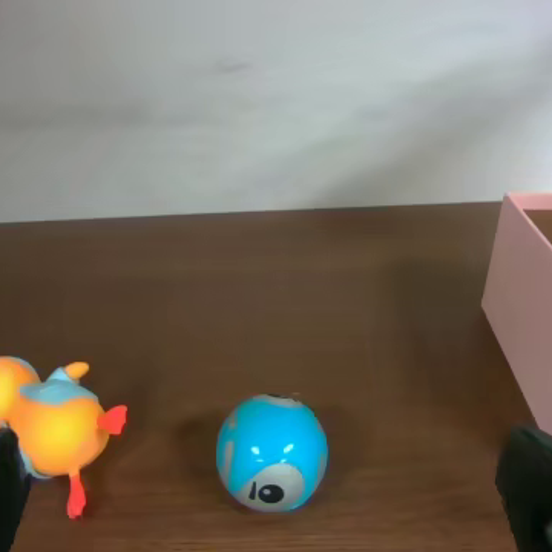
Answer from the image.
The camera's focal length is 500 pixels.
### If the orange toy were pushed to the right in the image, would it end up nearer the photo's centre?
Yes.

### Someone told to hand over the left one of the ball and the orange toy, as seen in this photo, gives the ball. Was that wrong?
Yes.

